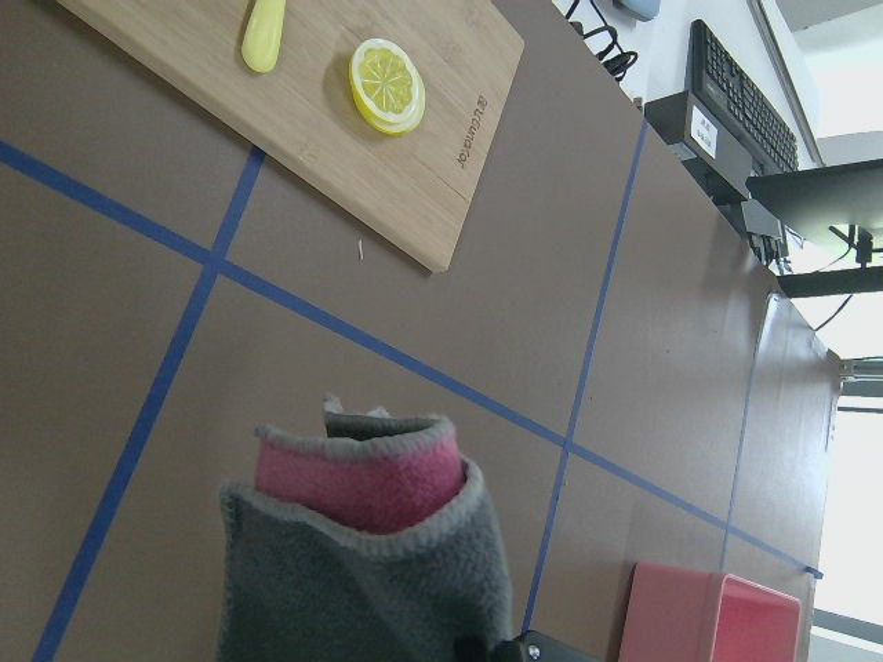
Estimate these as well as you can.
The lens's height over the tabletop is 386 mm.
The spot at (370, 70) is 33 mm above the tabletop.
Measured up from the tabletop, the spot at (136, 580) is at 0 mm.
